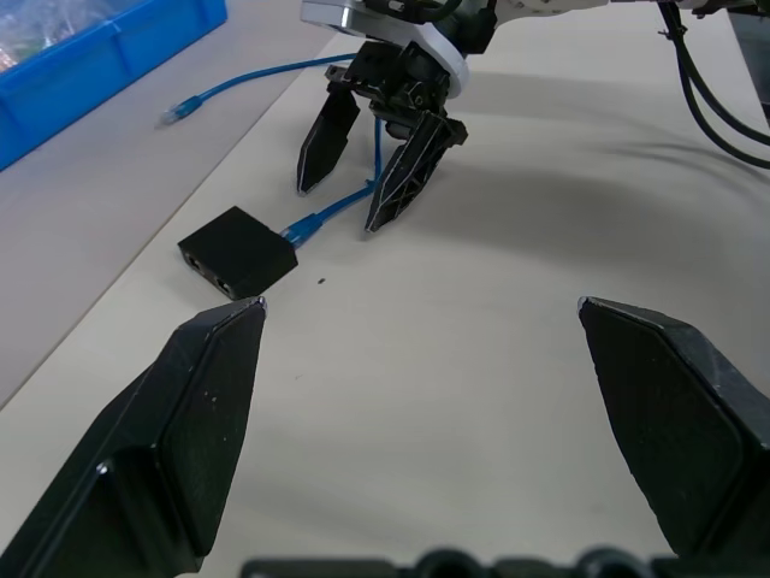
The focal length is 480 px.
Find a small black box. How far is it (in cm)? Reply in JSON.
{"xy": [242, 258], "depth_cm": 27.2}
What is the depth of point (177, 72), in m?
0.464
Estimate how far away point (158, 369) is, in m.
0.068
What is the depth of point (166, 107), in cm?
42.2
